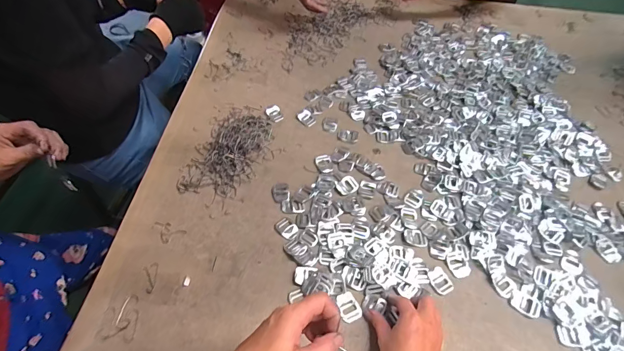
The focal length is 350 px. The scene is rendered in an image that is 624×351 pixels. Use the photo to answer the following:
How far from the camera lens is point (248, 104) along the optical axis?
2.408 feet

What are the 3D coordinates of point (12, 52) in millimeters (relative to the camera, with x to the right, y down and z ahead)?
(-445, -183, 514)

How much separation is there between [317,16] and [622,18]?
2.809ft

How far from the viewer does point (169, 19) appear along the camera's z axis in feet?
2.201

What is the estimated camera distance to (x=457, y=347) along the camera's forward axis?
0.484m

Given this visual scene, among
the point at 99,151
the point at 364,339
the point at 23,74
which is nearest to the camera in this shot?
the point at 364,339

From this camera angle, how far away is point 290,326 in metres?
0.318

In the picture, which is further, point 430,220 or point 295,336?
point 430,220

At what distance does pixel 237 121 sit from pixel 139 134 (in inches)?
9.31

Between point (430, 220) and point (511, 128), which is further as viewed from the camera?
point (511, 128)

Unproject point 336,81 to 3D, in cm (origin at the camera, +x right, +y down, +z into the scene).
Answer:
(5.2, -20.6, 77.9)

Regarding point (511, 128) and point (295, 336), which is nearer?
point (295, 336)

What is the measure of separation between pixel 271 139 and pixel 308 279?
28.4 centimetres

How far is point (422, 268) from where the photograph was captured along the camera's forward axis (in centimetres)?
54.2

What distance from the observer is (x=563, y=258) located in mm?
568

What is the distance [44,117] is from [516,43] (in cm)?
105.6

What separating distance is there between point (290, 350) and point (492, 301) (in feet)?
1.162

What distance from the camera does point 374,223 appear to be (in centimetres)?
58.4

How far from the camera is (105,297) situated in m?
0.484

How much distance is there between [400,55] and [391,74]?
2.95 inches

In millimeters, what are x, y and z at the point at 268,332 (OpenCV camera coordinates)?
(-40, 142, 319)

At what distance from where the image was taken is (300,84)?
783 mm

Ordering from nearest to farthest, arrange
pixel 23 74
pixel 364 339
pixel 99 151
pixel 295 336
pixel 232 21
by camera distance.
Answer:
1. pixel 295 336
2. pixel 364 339
3. pixel 23 74
4. pixel 99 151
5. pixel 232 21
